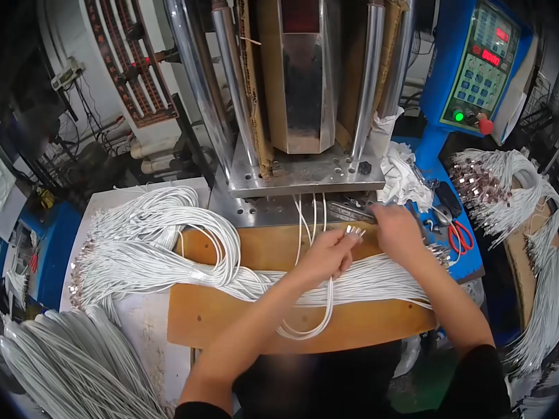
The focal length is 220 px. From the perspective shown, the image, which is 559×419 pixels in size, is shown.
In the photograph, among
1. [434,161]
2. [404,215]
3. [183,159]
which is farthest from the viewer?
[183,159]

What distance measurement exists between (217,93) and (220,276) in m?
0.328

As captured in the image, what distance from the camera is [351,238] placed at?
334mm

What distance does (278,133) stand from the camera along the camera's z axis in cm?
32.5

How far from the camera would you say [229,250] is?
14.77 inches

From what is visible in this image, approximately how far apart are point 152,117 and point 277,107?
0.249 meters

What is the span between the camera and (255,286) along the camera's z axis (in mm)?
357

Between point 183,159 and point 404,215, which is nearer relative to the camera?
point 404,215

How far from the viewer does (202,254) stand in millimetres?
426

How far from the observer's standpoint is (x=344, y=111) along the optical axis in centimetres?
38.3

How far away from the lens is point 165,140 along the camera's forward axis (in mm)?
1011

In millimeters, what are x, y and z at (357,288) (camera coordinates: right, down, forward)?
(140, 142, 351)

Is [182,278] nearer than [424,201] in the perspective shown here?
Yes

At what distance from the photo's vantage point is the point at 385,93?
320 mm

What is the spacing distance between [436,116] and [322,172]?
0.904ft

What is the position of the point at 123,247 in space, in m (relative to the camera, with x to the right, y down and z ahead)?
(-0.387, 0.095, 0.426)

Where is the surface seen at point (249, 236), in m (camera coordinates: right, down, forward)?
(-0.065, 0.058, 0.461)

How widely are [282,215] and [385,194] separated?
0.246 m

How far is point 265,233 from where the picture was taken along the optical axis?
0.452m

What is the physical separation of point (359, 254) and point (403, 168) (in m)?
0.247

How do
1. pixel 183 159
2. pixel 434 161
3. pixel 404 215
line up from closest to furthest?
pixel 404 215
pixel 434 161
pixel 183 159

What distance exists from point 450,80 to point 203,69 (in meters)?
0.435
